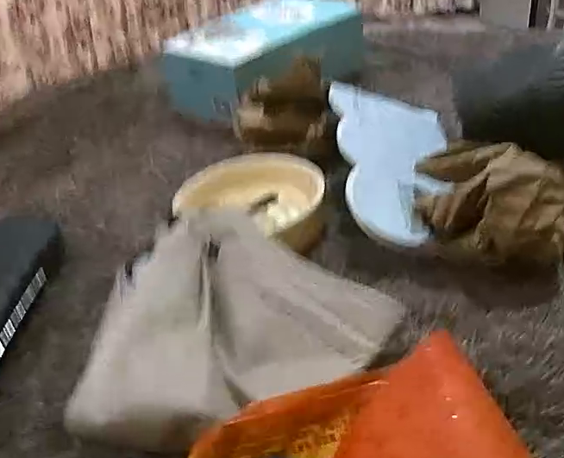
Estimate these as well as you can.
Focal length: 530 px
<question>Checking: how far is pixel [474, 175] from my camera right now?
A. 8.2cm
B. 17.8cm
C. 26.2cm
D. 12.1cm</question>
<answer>B.</answer>
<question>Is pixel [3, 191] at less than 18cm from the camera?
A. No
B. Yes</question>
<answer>A.</answer>
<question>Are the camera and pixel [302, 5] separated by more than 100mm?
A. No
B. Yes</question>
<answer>B.</answer>
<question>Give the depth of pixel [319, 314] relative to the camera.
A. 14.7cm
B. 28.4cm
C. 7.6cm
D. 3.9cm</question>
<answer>A.</answer>
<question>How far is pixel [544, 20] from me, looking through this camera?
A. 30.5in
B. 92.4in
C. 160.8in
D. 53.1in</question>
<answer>B.</answer>
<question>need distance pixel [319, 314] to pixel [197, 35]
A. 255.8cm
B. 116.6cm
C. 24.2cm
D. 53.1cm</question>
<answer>C.</answer>
